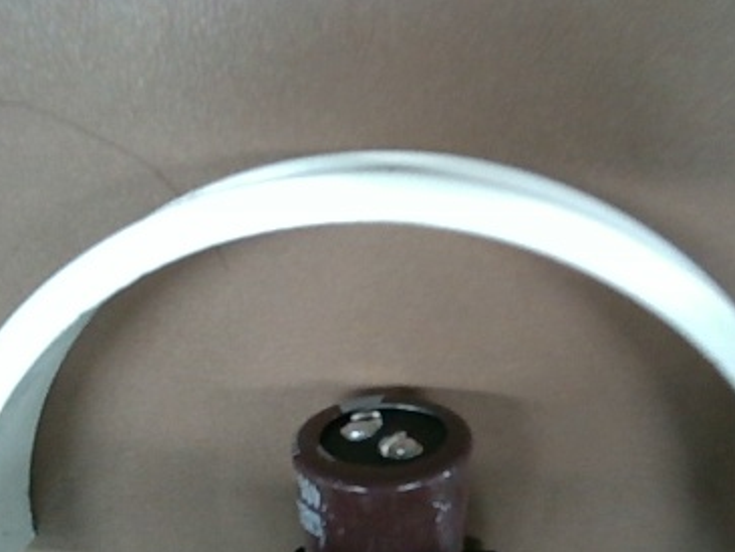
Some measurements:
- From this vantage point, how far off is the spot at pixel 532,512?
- 15.0 cm
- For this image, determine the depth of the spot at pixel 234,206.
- 11.4 cm
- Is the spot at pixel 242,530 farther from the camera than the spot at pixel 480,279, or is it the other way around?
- the spot at pixel 242,530
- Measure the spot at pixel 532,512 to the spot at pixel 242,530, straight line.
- 5.9 cm
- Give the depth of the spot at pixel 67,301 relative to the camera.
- 12.0 cm
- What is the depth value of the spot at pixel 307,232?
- 13.8 cm
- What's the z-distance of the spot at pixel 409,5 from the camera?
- 12.4 cm
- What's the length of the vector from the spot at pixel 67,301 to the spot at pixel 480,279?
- 6.6 cm
